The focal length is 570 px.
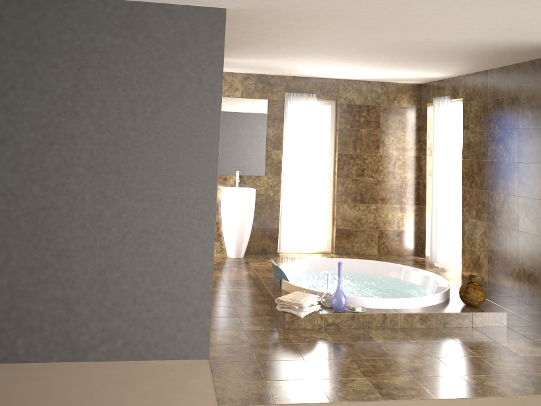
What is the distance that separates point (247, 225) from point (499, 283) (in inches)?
121

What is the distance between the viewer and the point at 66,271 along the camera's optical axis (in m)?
4.05

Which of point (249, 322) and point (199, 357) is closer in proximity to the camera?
point (199, 357)

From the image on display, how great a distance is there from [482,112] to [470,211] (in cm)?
122

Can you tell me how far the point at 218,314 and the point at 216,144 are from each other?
1.83 metres

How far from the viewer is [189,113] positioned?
4082mm

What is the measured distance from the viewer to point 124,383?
12.6 feet

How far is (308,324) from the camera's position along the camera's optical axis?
506cm

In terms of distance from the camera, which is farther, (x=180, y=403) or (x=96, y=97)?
(x=96, y=97)

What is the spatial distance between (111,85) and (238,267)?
12.4ft

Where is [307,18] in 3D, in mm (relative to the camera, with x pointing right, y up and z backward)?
(291, 1420, -4277)

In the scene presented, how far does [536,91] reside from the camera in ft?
19.1

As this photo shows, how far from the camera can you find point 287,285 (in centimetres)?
574

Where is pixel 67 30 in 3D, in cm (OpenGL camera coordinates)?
(-144, 119, -387)

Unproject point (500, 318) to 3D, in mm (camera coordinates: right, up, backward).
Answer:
(2019, -988, -5377)

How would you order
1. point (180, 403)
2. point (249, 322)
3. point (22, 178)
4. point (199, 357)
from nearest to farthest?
point (180, 403)
point (22, 178)
point (199, 357)
point (249, 322)

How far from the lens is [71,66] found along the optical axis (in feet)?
12.8

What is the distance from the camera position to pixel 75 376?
3.90 meters

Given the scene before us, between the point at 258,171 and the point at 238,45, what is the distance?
2.71 m

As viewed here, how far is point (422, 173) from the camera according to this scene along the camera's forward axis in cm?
848

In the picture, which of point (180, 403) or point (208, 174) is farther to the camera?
point (208, 174)

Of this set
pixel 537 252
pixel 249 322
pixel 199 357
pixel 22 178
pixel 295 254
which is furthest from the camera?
pixel 295 254

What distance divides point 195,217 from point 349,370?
1.48 metres
